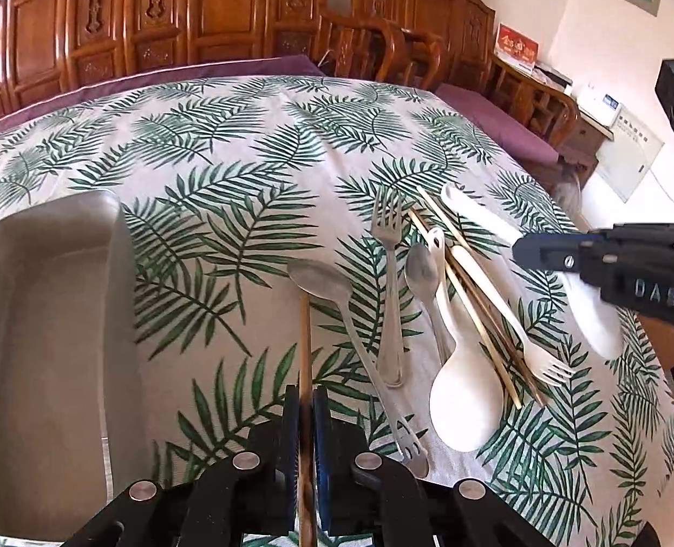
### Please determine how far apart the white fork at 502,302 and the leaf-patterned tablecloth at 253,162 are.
Measured point to point, the white fork at 502,302 and the leaf-patterned tablecloth at 253,162 are 26.5 centimeters apart.

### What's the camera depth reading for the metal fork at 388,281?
The range from the camera to the metal fork at 388,281 is 24.5 centimeters.

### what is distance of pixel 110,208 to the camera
The z-distance from the camera to pixel 110,208 is 18.3 centimeters.

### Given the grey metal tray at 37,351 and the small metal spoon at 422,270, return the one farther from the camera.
Of the grey metal tray at 37,351 and the small metal spoon at 422,270, the more remote from the camera is the small metal spoon.

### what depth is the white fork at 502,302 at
The depth of the white fork at 502,302 is 24.7 centimeters.

